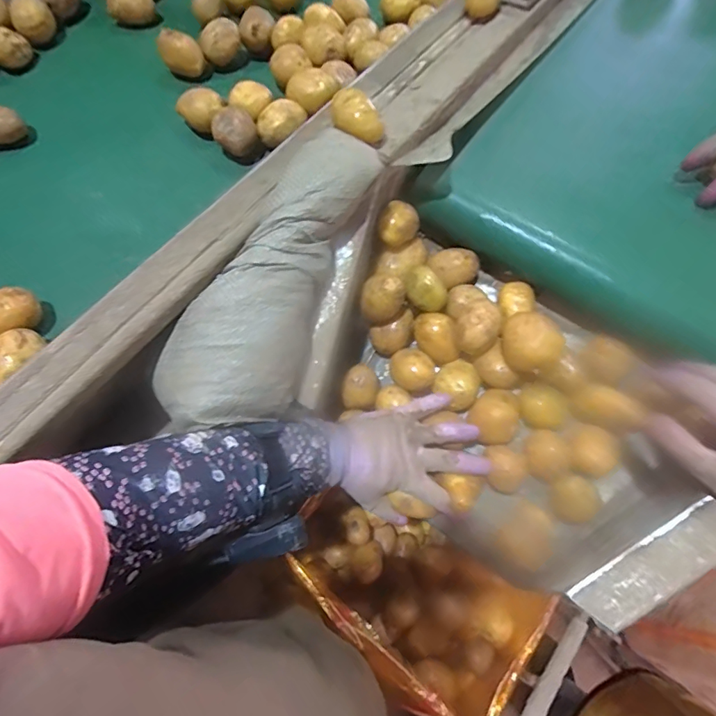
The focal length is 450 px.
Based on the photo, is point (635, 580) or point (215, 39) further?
point (215, 39)

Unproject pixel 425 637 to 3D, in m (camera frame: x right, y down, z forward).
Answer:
(0.083, 0.343, 0.556)

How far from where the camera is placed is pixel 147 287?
1.200 feet

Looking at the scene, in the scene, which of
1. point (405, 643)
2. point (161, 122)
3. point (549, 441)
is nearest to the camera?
point (549, 441)

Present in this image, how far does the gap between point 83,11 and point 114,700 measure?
782mm

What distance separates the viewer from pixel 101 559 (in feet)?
0.832

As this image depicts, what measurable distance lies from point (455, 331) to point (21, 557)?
1.239ft

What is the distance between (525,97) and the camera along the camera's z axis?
0.536 meters

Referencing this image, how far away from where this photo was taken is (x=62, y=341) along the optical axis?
346 millimetres

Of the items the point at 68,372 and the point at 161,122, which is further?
the point at 161,122

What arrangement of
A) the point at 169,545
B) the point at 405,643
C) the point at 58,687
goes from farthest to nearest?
the point at 405,643 → the point at 169,545 → the point at 58,687

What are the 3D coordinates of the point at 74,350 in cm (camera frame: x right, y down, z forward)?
(-21.6, -0.6, 34.5)

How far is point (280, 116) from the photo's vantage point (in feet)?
1.582

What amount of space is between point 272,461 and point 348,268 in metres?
0.191

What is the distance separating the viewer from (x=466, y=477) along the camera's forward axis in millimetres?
443

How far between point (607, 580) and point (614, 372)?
0.671 ft

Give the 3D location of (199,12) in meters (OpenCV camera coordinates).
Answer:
(-0.206, -0.449, 0.589)

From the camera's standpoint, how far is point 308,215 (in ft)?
1.270

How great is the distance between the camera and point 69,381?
335 millimetres

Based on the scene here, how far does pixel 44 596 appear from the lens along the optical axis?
8.67 inches

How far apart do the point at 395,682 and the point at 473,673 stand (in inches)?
5.01

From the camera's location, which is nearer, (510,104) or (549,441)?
(549,441)

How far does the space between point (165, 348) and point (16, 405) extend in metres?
0.109
